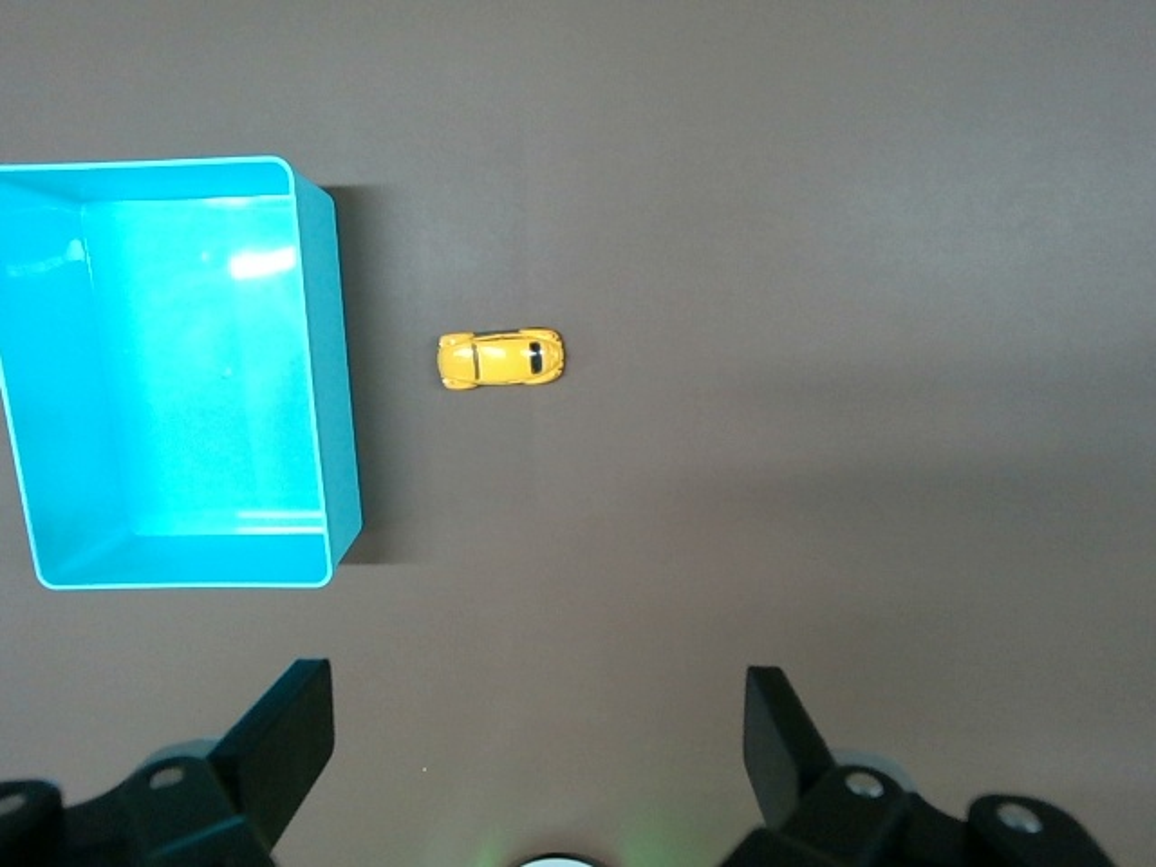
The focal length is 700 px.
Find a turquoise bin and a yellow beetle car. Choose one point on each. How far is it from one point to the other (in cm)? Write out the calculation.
Turquoise bin: pixel (174, 369), depth: about 61.9 cm
Yellow beetle car: pixel (528, 356), depth: about 57.4 cm
Difference in the image plane: about 31.9 cm
Depth difference = 61.9 - 57.4 = 4.5 cm
Distance = sqrt(difference in the image plane^2 + depth difference^2) = sqrt(31.9^2 + 4.5^2) = 32.2 cm
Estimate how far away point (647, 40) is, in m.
0.553
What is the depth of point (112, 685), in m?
0.682
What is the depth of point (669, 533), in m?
0.634
